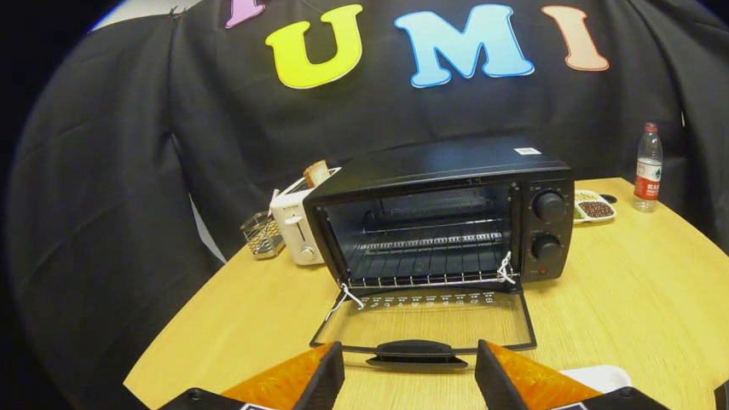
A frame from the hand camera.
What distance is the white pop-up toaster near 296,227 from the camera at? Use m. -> about 0.493 meters
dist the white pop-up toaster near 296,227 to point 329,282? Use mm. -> about 129 millimeters
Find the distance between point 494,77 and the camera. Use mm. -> about 619 millimeters
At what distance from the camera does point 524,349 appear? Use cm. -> about 22.4 centimeters
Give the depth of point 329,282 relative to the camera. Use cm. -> about 46.6 centimeters
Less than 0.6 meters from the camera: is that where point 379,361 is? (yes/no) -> yes
